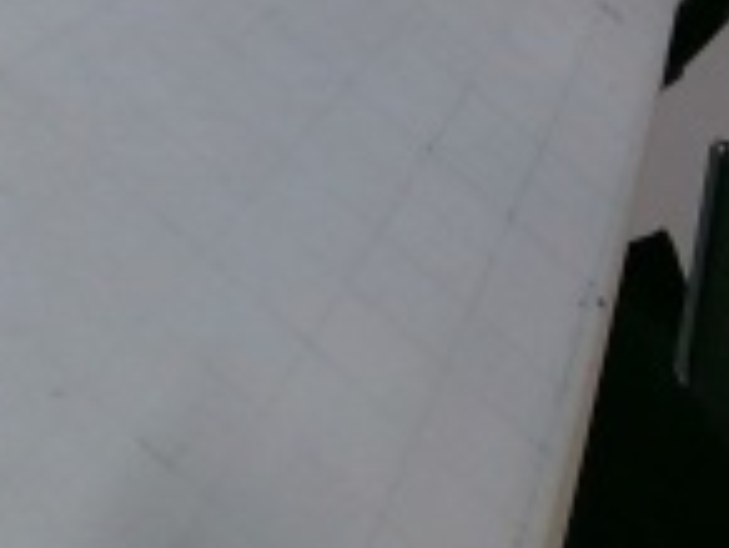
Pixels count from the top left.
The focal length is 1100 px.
From the viewpoint of this photo, the point at (449, 545) is 18.5 centimetres away.
In this image, the point at (178, 148) is behind the point at (706, 289) by roughly 9.8 centimetres.
The camera is separated from the point at (434, 314) by 22.0 centimetres.
